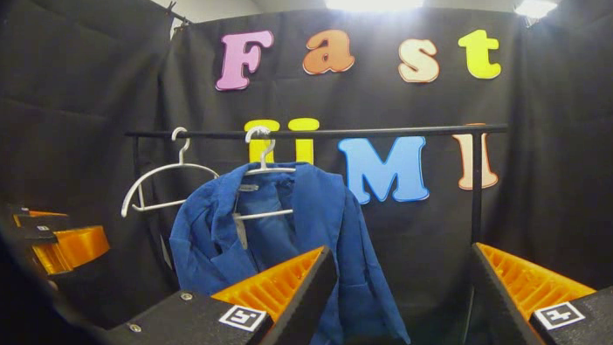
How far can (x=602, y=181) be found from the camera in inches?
19.12

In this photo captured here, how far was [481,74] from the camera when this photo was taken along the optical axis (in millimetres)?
945

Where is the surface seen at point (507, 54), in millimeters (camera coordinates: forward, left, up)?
(898, -874, 588)

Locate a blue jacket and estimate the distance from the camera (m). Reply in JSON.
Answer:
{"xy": [279, 247], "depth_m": 0.568}

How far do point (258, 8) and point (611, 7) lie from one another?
3.55m

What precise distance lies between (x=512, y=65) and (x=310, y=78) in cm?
91.8

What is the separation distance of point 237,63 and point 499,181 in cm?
129.1

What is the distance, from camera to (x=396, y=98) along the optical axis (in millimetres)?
1048

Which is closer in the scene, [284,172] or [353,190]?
[284,172]

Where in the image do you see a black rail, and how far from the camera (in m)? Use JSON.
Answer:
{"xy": [332, 133], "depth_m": 0.490}

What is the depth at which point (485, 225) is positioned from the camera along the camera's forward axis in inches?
37.05

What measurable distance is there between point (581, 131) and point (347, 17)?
44.75 inches

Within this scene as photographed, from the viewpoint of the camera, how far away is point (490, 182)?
933 millimetres

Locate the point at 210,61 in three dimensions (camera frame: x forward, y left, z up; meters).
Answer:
(1.225, 0.511, 0.563)

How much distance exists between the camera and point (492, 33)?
3.011 feet

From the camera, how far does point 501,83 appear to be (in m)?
0.92

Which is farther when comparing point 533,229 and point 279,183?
point 533,229

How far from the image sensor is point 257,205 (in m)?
0.56

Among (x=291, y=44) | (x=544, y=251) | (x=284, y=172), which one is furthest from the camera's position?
(x=291, y=44)

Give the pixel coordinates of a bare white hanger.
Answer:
(168, 186)
